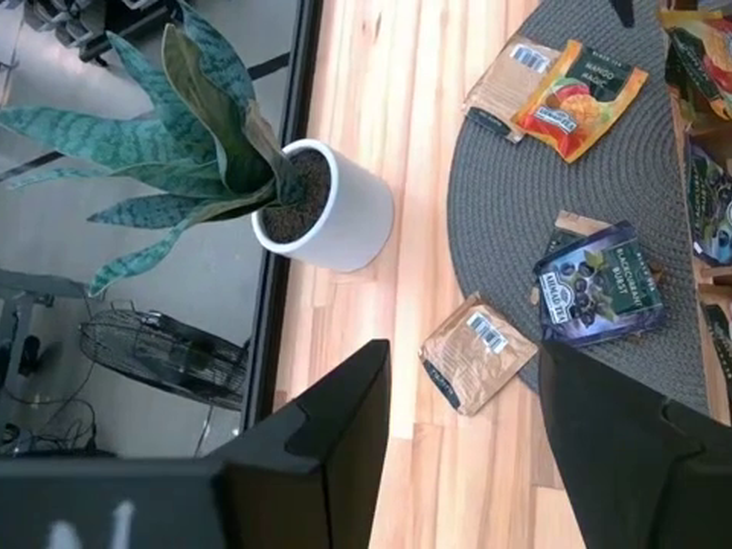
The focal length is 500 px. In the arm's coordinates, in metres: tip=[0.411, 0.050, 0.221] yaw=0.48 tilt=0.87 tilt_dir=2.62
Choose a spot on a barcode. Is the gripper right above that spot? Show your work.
Barcode: pixel (481, 325)
Spot straight below the gripper: (648, 423)
Error right in the picture ≈ -0.095 m
Error up in the picture ≈ 0.069 m
Picture right, in the arm's axes = (cos(yaw), sin(yaw)) = (cos(0.48), sin(0.48)) = (0.887, 0.462)
Picture up, in the arm's axes = (-sin(yaw), cos(yaw)) = (-0.462, 0.887)
Move = error right * picture right + error up * picture up = -0.095 * (0.887, 0.462) + 0.069 * (-0.462, 0.887) = (-0.116, 0.017) m
Target = tip + move = (0.411, 0.050) + (-0.116, 0.017) = (0.295, 0.067) m
Length of the move = sqrt((-0.116)^2 + 0.017^2) = 0.117 m
Lined up (within 0.02 m)? 0.117 >= 0.02, so no
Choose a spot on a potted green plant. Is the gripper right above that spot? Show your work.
Potted green plant: pixel (199, 151)
Spot straight below the gripper: (648, 423)
Error right in the picture ≈ -0.215 m
Error up in the picture ≈ 0.166 m
Picture right, in the arm's axes = (cos(yaw), sin(yaw)) = (cos(0.48), sin(0.48)) = (0.887, 0.462)
Picture up, in the arm's axes = (-sin(yaw), cos(yaw)) = (-0.462, 0.887)
Move = error right * picture right + error up * picture up = -0.215 * (0.887, 0.462) + 0.166 * (-0.462, 0.887) = (-0.267, 0.048) m
Target = tip + move = (0.411, 0.050) + (-0.267, 0.048) = (0.144, 0.098) m
Length of the move = sqrt((-0.267)^2 + 0.048^2) = 0.271 m
Lined up (within 0.02 m)? 0.271 >= 0.02, so no
